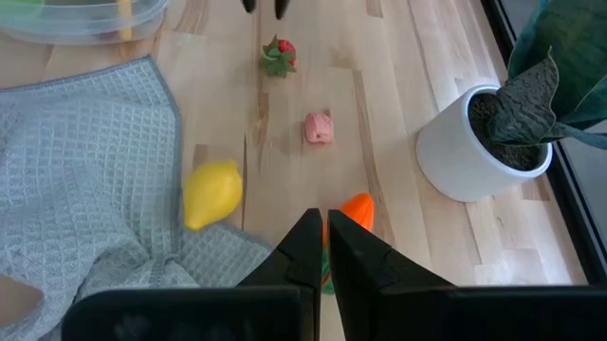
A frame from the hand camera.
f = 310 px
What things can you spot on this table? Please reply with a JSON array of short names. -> ["lemon", "strawberry", "small pink object", "orange object with green", "grey cloth", "plastic container", "potted plant"]
How wide is the yellow lemon at 211,193, for grasping purposes in mm? -> ~42 mm
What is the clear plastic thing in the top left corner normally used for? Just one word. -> Storage
Hey, which is nearer the camera, the yellow lemon at 211,193 or the white pot at 469,152? -> The yellow lemon
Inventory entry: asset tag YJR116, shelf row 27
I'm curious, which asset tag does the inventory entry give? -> The asset tag is YJR116.
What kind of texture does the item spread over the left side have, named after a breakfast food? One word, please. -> Waffle
